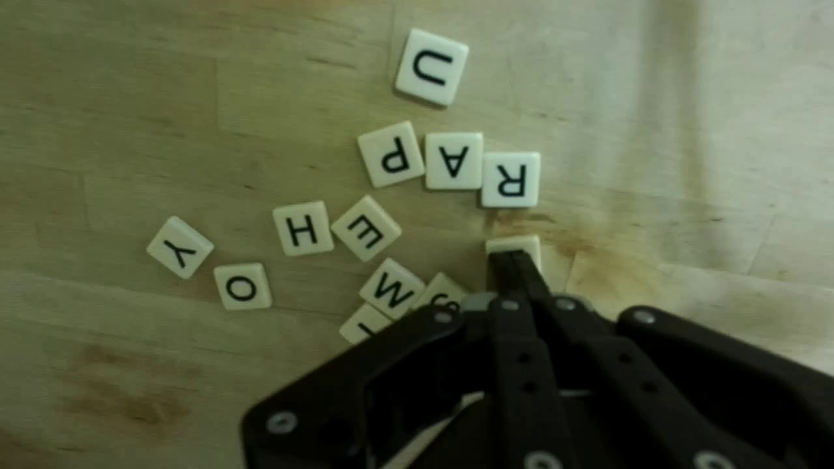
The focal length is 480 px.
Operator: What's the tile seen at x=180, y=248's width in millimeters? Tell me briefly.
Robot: Approximately 19mm.
